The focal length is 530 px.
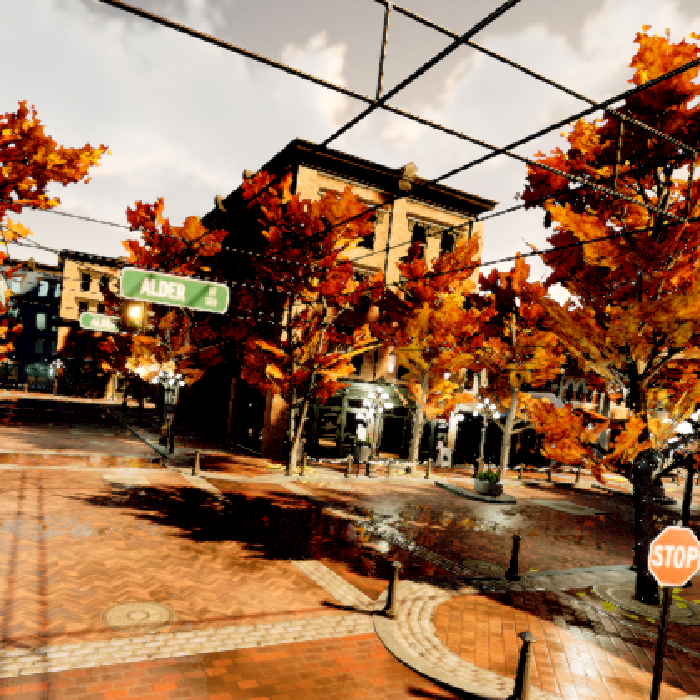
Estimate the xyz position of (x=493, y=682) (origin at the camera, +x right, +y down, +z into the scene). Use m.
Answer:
(1.74, 4.11, 6.44)

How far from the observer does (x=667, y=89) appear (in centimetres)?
1130

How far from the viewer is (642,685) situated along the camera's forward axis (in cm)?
693

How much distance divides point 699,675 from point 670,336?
5.43m

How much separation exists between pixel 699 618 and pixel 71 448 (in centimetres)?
2054

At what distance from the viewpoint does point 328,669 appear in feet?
20.7

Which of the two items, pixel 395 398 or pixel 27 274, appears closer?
pixel 395 398

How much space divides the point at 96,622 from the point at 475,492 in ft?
55.1

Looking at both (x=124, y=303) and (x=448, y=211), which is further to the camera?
(x=448, y=211)

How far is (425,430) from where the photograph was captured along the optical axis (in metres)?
43.2

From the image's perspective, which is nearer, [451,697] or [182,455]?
[451,697]

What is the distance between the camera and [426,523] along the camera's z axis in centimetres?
1506

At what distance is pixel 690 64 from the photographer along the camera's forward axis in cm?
276

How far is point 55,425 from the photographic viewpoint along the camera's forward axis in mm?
27594

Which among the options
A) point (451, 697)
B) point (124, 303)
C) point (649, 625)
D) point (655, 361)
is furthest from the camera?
point (124, 303)

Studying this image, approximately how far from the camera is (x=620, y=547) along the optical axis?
50.0ft

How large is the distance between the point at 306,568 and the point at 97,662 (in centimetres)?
478

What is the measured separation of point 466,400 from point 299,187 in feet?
39.0

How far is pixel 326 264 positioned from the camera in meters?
17.9

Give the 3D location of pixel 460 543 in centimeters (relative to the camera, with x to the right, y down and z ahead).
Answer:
(269, 489, 1332)

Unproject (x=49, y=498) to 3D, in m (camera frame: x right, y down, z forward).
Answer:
(-7.63, 3.78, 12.42)

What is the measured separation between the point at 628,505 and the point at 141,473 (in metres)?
19.7

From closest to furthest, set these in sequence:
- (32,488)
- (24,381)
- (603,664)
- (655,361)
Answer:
(603,664) → (655,361) → (32,488) → (24,381)
